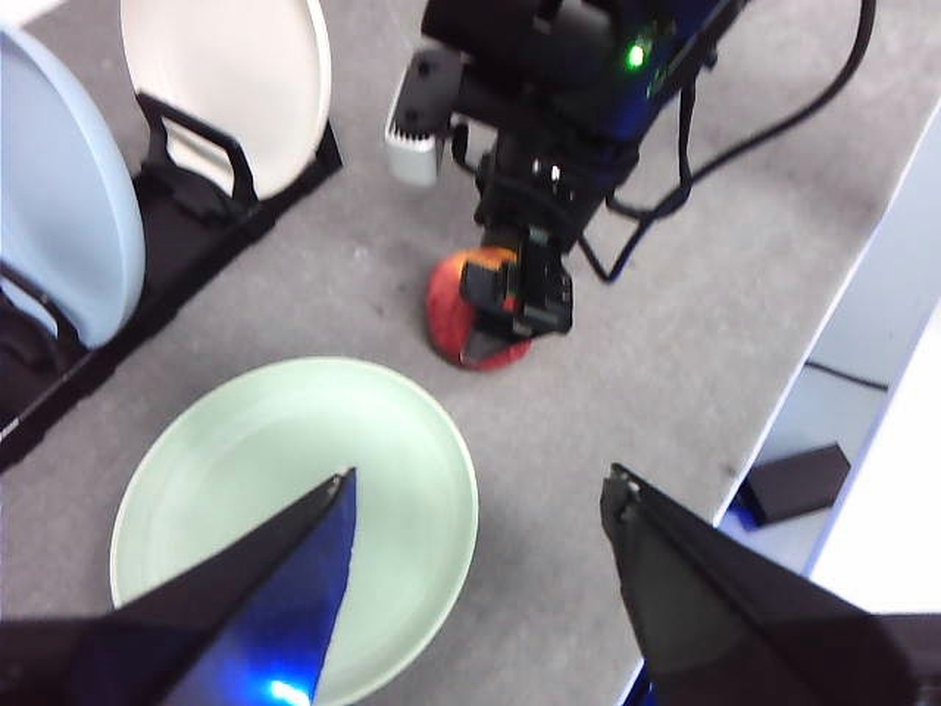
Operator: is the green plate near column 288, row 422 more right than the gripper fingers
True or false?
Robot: false
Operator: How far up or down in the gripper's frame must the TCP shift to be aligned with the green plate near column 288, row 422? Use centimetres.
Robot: Move 11.6 cm down.
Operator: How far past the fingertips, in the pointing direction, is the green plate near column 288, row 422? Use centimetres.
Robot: Around 26.4 cm to go.
